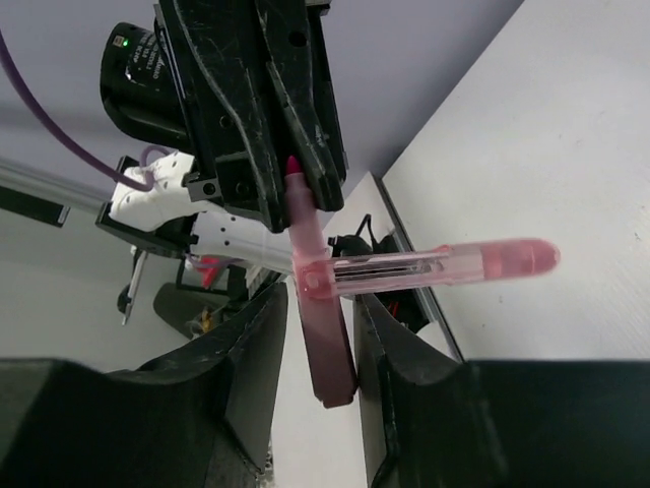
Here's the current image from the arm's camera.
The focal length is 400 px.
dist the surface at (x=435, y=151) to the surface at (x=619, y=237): 356 millimetres
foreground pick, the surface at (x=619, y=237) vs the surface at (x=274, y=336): the surface at (x=274, y=336)
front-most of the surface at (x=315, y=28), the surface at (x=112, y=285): the surface at (x=315, y=28)
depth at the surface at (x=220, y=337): 93 millimetres
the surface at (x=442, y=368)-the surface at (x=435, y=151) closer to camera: the surface at (x=442, y=368)
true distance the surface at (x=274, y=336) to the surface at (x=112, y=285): 2912 millimetres
